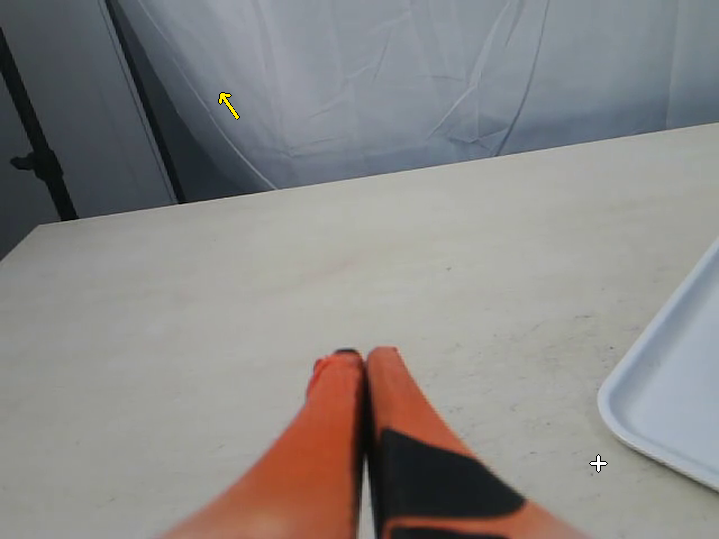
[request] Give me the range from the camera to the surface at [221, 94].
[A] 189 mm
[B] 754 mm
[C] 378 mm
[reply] [B]
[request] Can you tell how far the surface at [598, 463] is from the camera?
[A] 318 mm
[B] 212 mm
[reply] [A]
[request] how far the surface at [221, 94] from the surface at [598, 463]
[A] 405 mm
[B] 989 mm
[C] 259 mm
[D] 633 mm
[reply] [D]
